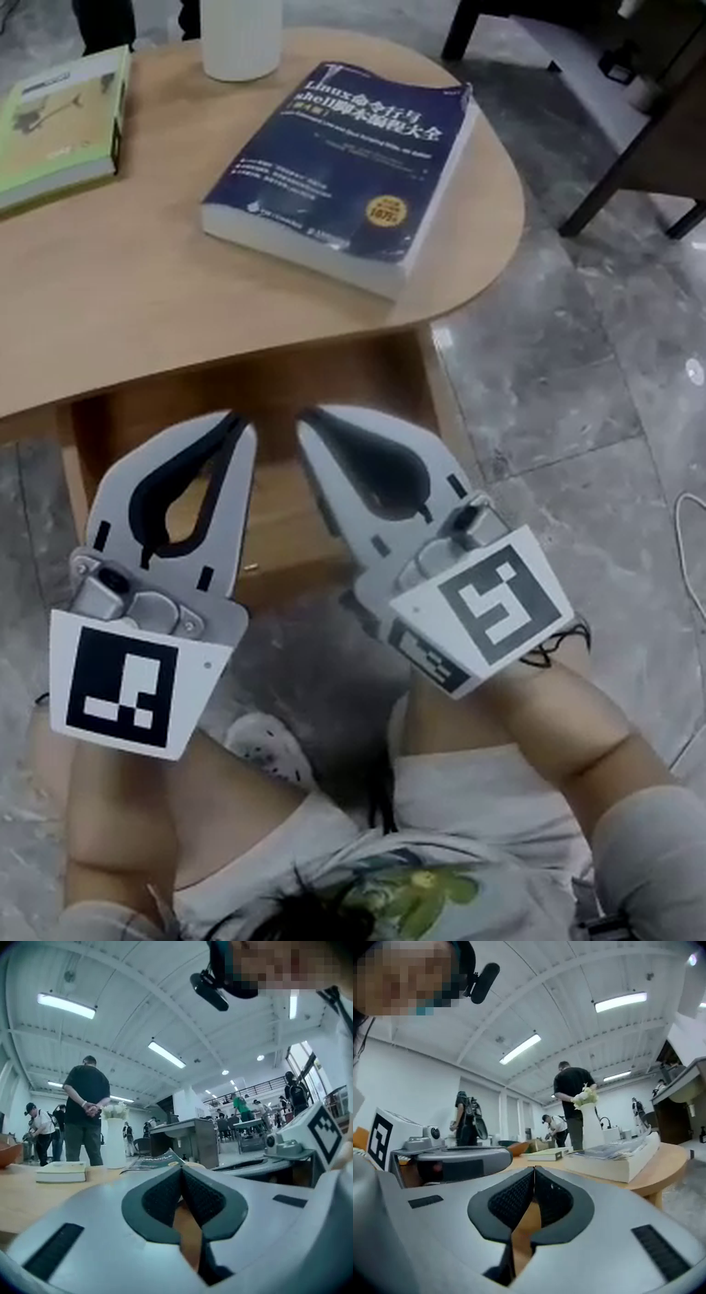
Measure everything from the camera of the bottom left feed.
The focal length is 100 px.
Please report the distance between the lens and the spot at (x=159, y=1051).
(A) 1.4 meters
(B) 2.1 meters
B
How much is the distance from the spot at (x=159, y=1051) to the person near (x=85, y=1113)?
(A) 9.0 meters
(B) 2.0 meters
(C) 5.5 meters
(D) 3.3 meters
B
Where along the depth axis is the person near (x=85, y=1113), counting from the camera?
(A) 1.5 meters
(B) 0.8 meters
B
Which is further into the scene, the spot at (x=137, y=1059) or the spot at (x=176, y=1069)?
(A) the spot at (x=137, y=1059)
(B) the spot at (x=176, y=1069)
B
